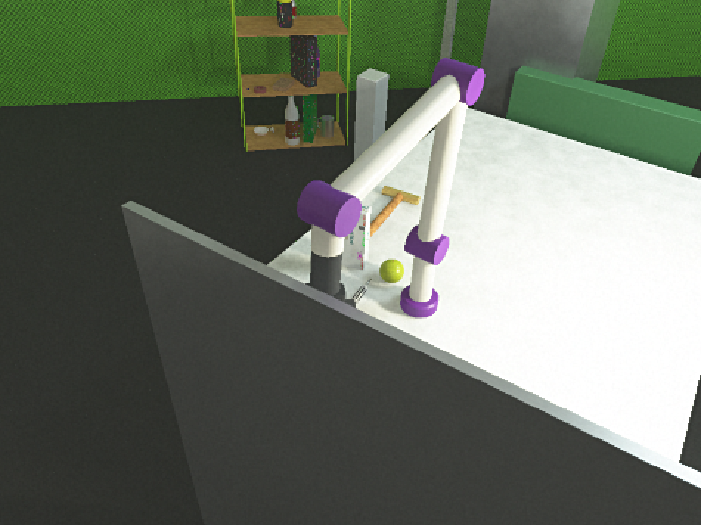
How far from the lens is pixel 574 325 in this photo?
135.6 centimetres

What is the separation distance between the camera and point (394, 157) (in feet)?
3.135

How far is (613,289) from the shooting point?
57.20 inches

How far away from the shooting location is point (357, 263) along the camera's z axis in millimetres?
1473

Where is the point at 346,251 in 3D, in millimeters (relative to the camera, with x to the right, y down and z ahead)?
(-11, -27, 1462)

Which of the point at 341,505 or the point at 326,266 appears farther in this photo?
the point at 341,505

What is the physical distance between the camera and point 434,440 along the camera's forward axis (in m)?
0.902

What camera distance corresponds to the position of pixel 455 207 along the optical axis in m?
1.708

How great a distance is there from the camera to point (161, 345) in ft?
4.148

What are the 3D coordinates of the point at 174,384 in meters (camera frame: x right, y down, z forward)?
(-0.380, 0.264, 1.333)

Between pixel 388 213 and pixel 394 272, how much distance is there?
27.9 centimetres

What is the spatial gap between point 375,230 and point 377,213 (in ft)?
0.333

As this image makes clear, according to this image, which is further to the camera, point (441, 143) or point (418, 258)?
point (418, 258)

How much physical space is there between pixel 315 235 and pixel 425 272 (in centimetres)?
43.6

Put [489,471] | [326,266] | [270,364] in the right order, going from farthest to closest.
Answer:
[270,364] > [326,266] > [489,471]

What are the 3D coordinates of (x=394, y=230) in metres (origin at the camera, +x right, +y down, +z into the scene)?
(0.119, -0.086, 1.613)

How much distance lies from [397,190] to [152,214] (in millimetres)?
837

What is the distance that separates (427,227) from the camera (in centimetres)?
122.5

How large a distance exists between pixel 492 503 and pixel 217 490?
86.8cm

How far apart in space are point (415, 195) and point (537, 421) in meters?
1.027

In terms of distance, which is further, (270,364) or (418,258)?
(418,258)

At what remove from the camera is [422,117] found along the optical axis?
98.9 cm

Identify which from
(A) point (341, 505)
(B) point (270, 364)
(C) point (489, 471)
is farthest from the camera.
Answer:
(A) point (341, 505)
